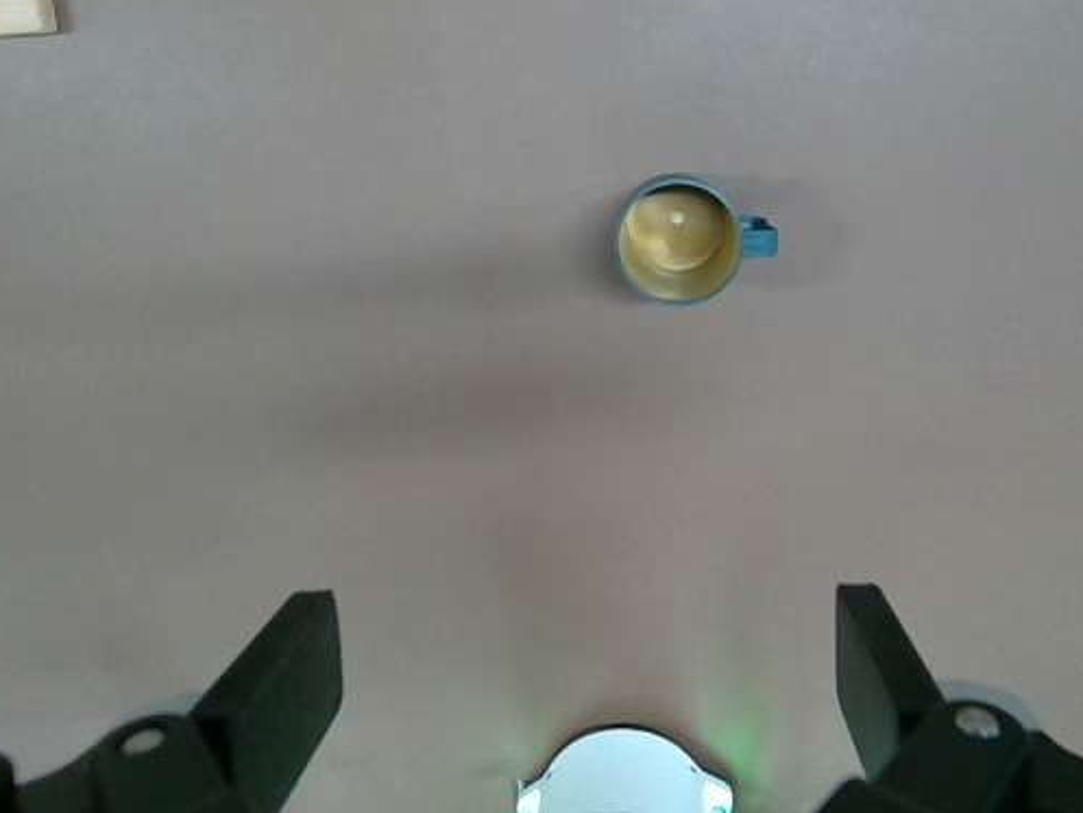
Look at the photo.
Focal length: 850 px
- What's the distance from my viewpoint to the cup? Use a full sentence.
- The range from the camera to the cup is 24.7 inches.
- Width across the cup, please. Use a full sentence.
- The span of the cup from edge to edge is 3.8 inches.
